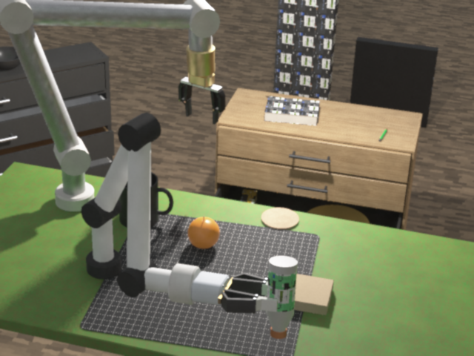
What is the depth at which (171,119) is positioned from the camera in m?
4.340

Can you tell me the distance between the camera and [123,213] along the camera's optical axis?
2122 millimetres

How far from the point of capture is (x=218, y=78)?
15.563ft

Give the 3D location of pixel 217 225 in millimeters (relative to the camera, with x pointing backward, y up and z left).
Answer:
(-2062, -101, 42)

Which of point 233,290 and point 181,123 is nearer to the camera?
point 233,290

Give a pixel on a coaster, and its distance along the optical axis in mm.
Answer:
[280, 218], 2177 mm

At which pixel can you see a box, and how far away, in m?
[312,294], 1.907 m

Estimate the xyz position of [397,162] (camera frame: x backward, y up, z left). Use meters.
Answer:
(-3.006, 0.048, -0.503)

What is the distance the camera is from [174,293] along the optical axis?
5.760 feet

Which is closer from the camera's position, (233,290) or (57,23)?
(233,290)

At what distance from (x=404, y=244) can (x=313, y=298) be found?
321 mm

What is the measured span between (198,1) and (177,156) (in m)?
1.977

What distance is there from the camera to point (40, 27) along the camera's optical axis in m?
5.248

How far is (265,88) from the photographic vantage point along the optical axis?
4.657 metres

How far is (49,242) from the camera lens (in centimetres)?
207.4

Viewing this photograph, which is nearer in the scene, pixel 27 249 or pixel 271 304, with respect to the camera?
pixel 271 304

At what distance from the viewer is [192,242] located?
205.1cm

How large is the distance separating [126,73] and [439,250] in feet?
9.568

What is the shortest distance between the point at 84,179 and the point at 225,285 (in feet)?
1.843
